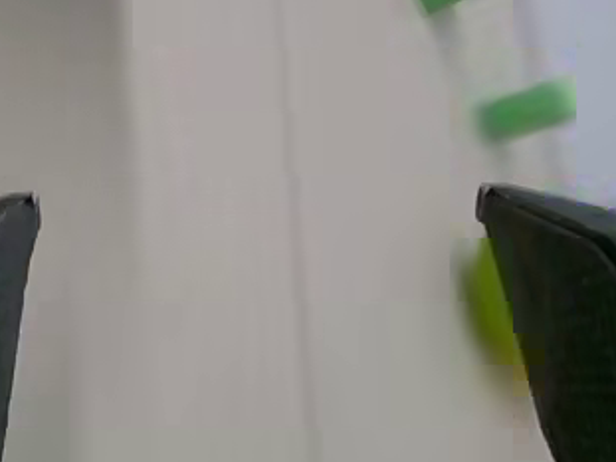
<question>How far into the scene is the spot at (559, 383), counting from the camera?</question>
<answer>Looks like 3.5 inches.</answer>
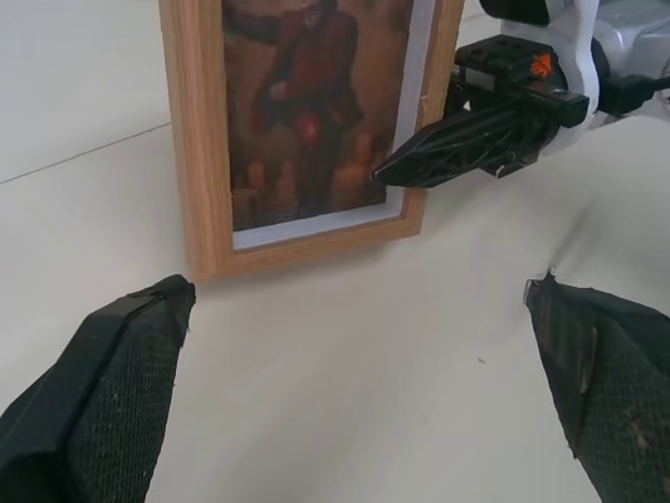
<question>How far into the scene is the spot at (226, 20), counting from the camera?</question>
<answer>Looks like 6.3 inches.</answer>
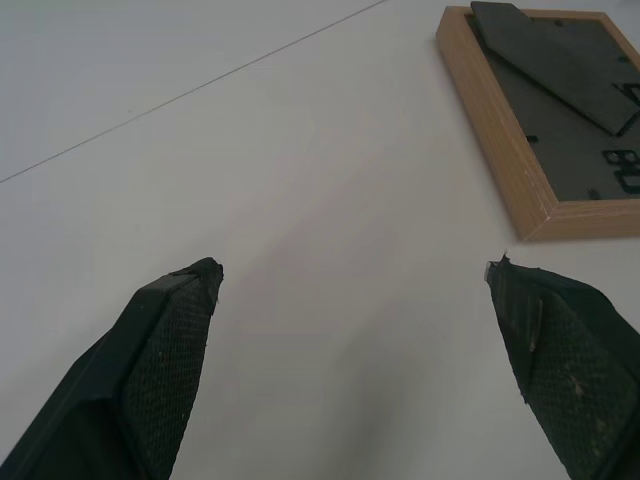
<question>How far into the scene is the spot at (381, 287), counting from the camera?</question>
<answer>Looks like 6.6 inches.</answer>
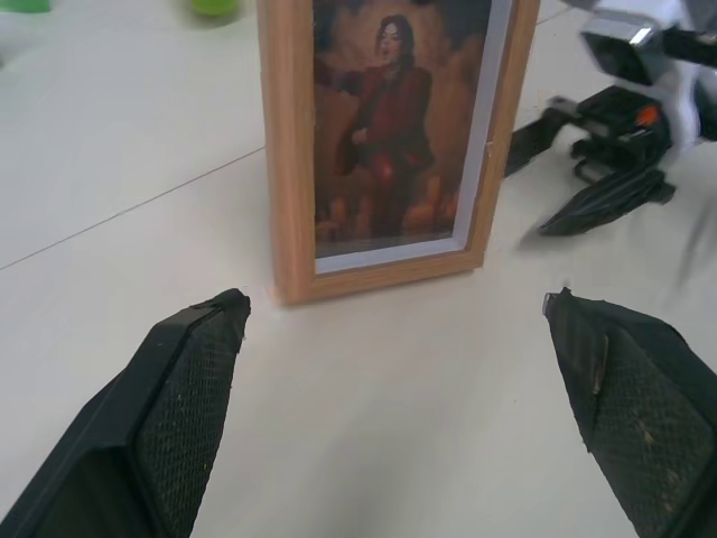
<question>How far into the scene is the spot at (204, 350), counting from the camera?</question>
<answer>Looks like 3.1 inches.</answer>
